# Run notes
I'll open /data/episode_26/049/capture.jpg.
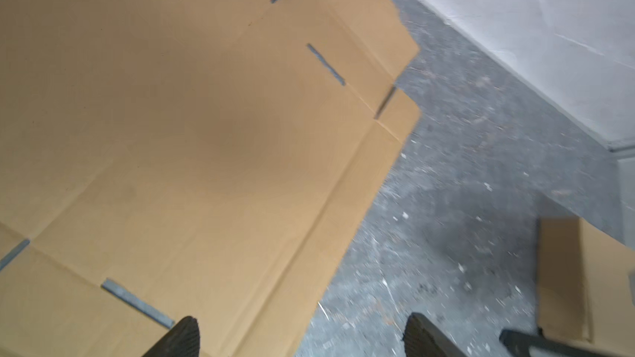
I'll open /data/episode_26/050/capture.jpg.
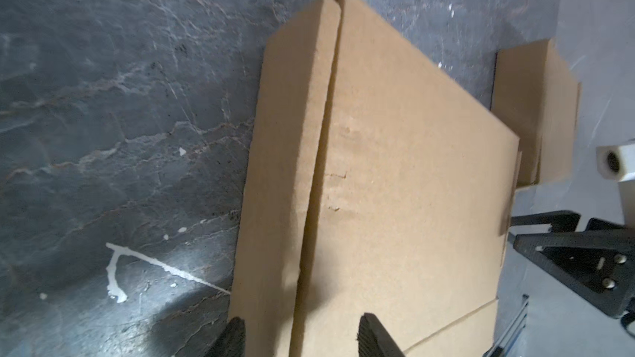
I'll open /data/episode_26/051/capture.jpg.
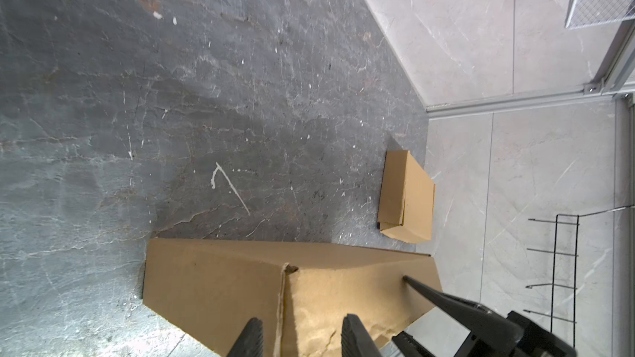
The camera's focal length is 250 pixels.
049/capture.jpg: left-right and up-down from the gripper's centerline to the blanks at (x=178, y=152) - left: 10.3 cm and up: 1.9 cm
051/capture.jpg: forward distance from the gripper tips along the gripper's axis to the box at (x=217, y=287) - 4.7 cm
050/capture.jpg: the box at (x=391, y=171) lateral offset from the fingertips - right: 4.4 cm
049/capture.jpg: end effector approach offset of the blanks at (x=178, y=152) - 14.2 cm
